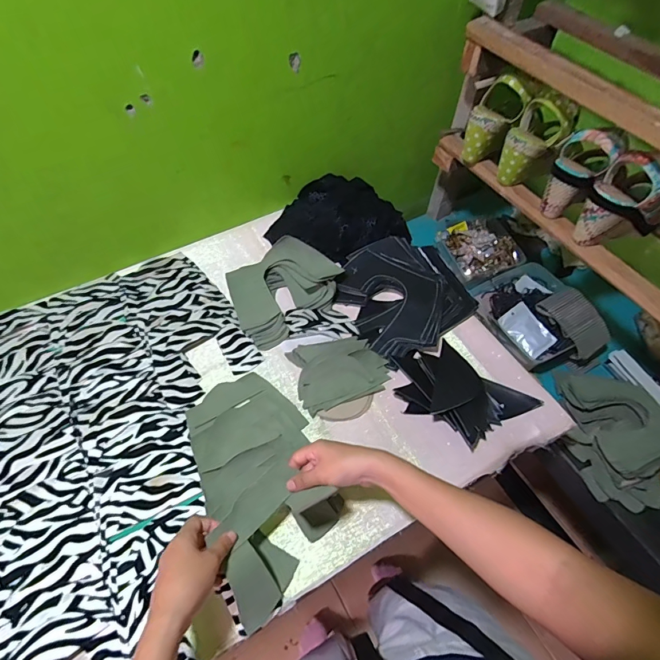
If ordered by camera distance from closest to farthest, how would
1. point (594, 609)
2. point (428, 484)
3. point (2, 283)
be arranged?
point (594, 609), point (428, 484), point (2, 283)

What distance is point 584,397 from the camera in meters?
0.745

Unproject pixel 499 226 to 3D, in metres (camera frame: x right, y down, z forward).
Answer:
(0.395, -0.242, 0.953)

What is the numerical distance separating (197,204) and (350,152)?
32.1cm

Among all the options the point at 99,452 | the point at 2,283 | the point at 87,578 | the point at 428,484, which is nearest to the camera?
the point at 428,484

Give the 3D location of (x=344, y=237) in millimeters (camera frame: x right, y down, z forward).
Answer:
(26, -173, 762)

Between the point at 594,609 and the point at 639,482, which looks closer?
the point at 594,609

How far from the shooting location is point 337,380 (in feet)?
2.040

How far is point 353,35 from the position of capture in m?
0.666

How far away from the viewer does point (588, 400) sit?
738mm

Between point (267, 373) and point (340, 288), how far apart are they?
19.6 cm

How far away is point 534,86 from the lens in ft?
2.174

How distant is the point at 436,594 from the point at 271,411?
1.176ft

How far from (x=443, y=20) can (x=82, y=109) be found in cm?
61.2

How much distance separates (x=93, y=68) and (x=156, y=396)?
0.436m

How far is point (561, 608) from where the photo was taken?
0.318m

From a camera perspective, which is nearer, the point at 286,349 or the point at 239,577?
the point at 239,577

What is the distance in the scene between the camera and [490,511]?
1.268 ft

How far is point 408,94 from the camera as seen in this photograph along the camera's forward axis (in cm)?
80.4

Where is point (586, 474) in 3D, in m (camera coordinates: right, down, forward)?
(0.434, 0.244, 0.692)

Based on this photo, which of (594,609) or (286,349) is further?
(286,349)

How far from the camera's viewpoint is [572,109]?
25.27 inches

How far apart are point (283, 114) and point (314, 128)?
0.245 feet
